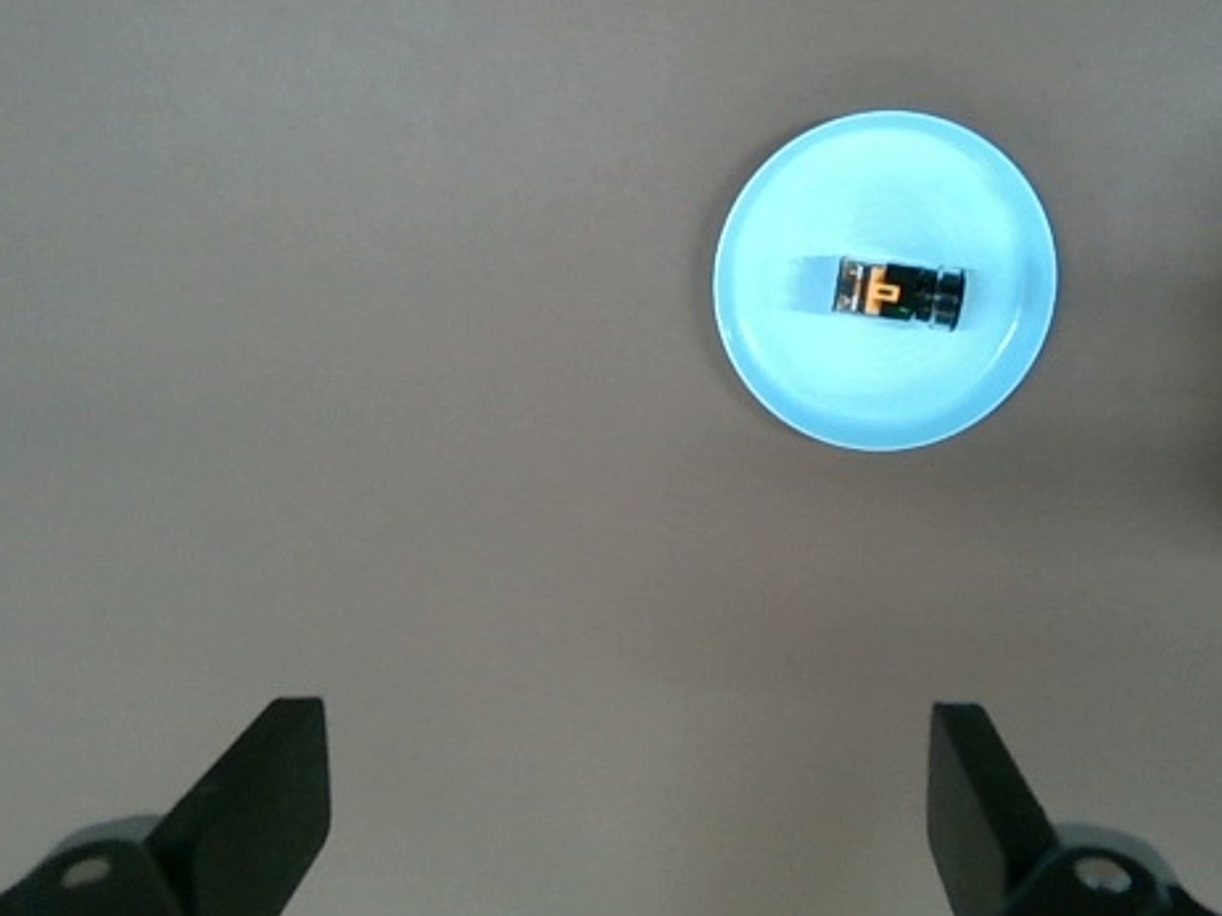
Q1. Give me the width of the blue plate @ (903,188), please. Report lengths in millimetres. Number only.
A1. 185

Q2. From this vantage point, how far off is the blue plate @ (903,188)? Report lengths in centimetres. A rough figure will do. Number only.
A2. 56

